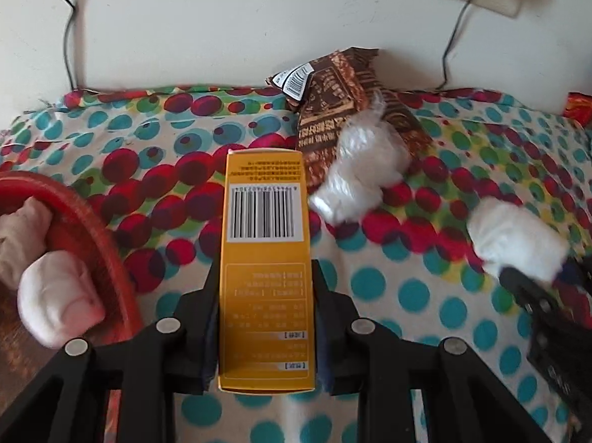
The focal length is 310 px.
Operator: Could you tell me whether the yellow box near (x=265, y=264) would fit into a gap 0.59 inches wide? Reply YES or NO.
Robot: NO
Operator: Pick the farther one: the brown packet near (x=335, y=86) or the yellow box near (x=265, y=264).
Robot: the brown packet
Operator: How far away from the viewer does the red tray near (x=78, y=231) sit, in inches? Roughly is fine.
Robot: 8 inches
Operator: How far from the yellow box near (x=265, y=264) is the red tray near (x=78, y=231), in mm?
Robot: 184 millimetres
